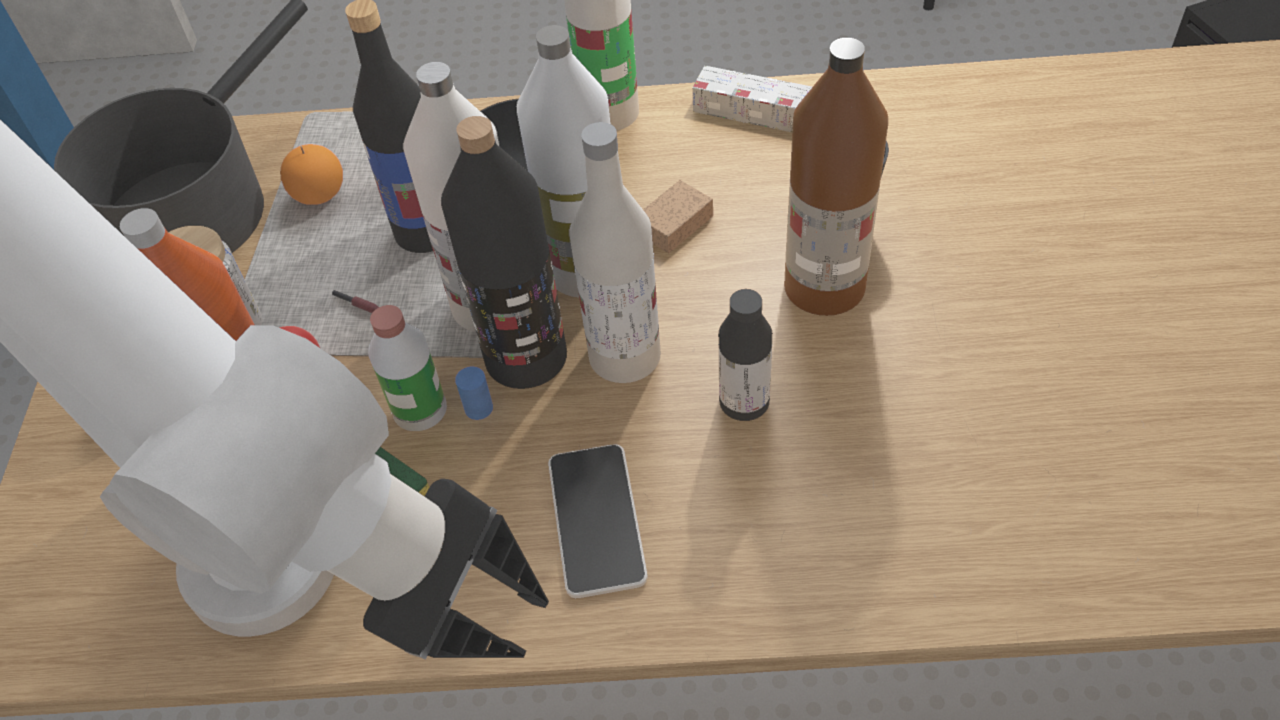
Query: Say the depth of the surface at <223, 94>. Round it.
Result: Estimated at 1.35 meters.
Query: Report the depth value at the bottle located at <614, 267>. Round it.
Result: The depth is 1.05 meters.
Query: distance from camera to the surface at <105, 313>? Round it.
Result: The camera is 0.64 meters from the surface at <105, 313>.
